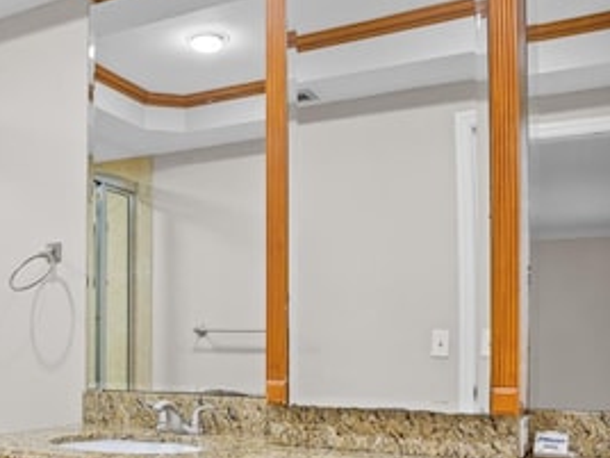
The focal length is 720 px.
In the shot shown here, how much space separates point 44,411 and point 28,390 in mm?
103

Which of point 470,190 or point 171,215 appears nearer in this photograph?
point 470,190

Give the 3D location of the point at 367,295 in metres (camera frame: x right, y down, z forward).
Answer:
(0.15, 0.18, 1.92)

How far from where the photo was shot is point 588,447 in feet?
5.73

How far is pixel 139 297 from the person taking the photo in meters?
2.28

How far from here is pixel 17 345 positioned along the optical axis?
2.45 metres

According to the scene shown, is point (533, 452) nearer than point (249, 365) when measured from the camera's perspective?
Yes

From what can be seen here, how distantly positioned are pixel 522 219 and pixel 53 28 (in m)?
1.69

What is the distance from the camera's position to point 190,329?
217 centimetres

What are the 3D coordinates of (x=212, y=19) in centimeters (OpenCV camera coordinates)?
(-29, -62, 225)

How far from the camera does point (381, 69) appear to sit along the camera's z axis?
2002 millimetres

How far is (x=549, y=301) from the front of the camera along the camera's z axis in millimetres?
1814

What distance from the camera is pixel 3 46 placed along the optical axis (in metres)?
2.61

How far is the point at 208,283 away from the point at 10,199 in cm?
90

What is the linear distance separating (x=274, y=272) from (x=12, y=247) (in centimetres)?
109

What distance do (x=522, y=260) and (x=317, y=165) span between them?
0.57 meters

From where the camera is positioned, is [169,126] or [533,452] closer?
[533,452]

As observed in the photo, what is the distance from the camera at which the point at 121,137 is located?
2342 millimetres

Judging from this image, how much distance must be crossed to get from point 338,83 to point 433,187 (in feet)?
1.27

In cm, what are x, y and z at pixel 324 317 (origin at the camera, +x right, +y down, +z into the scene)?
(4, 24, 193)

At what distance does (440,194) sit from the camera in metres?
1.90
